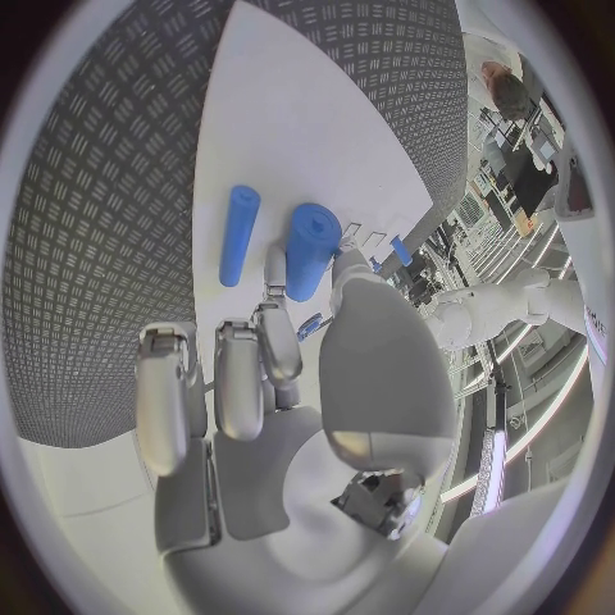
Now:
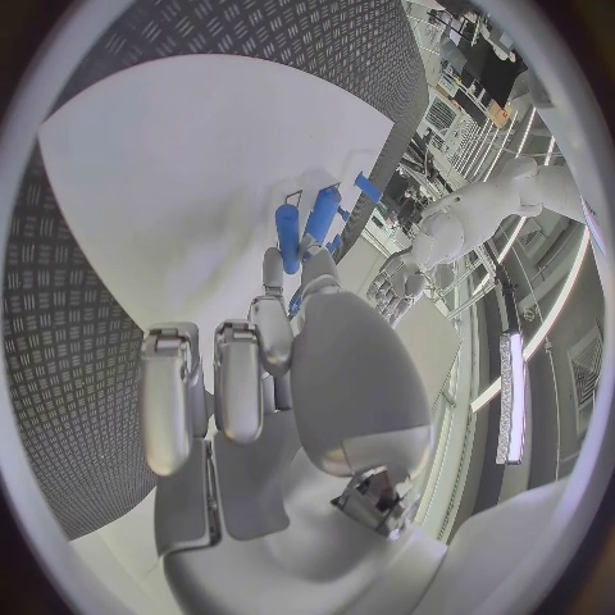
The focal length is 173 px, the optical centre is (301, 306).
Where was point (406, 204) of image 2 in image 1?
[420, 283]
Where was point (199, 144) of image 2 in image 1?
[317, 137]
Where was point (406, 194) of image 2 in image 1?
[422, 273]
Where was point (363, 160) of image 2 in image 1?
[401, 225]
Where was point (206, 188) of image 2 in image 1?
[303, 176]
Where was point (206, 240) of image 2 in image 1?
[281, 218]
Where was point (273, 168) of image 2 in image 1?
[348, 193]
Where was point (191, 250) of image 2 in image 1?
[267, 218]
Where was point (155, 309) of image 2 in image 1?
[210, 251]
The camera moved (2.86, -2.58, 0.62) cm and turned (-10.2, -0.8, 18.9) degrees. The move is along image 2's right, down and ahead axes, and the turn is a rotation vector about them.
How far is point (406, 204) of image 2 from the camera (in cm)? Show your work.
Same point in image 1: (420, 283)
Lens distortion: too large to triangulate
Depth ≈ 141.0 cm
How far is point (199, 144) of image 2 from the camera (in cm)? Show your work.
Same point in image 1: (317, 137)
Lens distortion: too large to triangulate
Depth ≈ 5.6 cm
